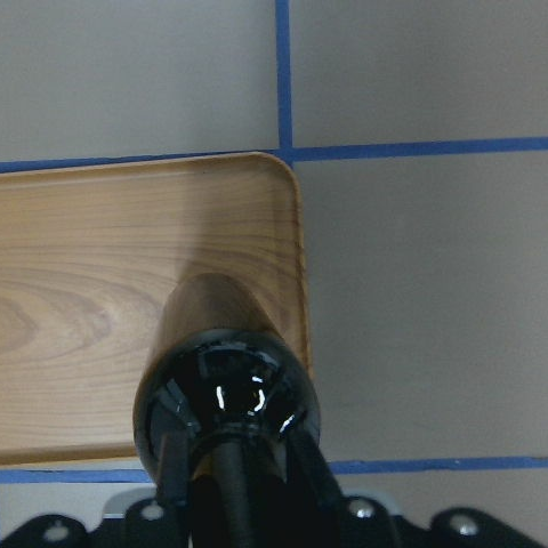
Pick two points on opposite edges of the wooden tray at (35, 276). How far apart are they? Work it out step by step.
Physical size ≈ 22.6 cm
Opposite edges: (89, 166), (114, 457)
Size in the image = sqrt((114 - 89)^2 + (457 - 166)^2) = 292 px
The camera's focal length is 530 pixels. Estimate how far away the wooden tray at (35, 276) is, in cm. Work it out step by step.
Depth = focal length * physical size / size in the image = 530 * 22.6 / 292 = 41.0 cm
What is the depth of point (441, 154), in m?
0.39
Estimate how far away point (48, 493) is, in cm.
42.2
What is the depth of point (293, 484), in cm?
14.5
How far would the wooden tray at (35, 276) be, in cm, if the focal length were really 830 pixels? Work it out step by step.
Depth = focal length * physical size / size in the image = 830 * 22.6 / 292 = 64.2 cm
